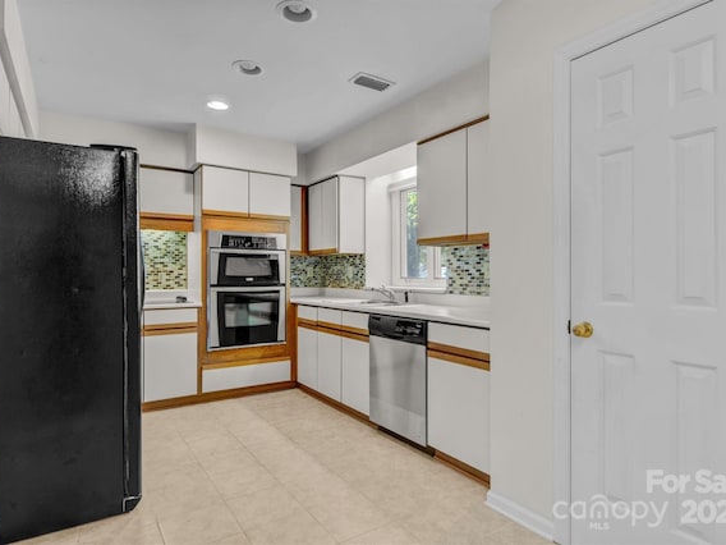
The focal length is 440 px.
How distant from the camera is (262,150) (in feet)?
14.3

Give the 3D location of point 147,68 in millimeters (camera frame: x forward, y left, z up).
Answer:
(2894, 1392, 1318)

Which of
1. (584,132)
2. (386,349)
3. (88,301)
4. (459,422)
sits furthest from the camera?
(386,349)

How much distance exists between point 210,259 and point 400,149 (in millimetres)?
1998

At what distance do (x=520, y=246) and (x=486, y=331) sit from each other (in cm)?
53

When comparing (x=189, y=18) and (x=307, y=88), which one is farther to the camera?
(x=307, y=88)

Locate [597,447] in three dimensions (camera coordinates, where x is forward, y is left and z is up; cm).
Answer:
(174, -93, -69)

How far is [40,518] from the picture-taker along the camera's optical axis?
1.98 m

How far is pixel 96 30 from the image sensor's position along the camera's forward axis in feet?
8.00

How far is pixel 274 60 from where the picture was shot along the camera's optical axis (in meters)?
2.78

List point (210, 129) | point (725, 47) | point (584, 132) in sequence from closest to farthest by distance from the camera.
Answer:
point (725, 47)
point (584, 132)
point (210, 129)

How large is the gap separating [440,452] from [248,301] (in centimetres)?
238

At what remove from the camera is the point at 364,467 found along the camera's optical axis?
2639 mm

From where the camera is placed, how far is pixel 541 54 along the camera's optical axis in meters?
1.95

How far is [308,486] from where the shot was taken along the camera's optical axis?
2.40 metres

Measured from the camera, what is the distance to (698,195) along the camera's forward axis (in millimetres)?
1455

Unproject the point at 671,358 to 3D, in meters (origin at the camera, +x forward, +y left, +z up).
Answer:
(1.52, -1.07, -0.30)

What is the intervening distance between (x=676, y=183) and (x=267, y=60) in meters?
2.34

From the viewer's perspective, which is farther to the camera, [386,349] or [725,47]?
[386,349]

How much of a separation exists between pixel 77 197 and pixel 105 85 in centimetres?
149

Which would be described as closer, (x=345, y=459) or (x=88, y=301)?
(x=88, y=301)

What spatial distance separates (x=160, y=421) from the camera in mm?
3532

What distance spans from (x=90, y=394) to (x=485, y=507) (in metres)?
1.97
